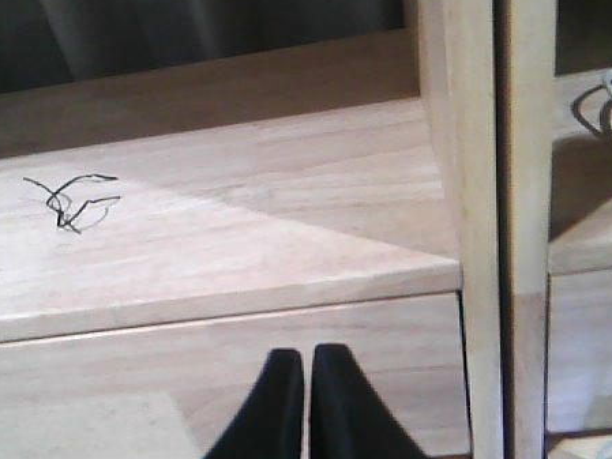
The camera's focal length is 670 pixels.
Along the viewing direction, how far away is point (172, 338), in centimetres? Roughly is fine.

36 cm

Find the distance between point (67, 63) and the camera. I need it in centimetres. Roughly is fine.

69 cm

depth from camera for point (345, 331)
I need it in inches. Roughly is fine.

14 in

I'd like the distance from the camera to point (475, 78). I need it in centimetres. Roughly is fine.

26 cm

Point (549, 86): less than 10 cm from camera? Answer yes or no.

no

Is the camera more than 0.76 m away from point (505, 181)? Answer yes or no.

no

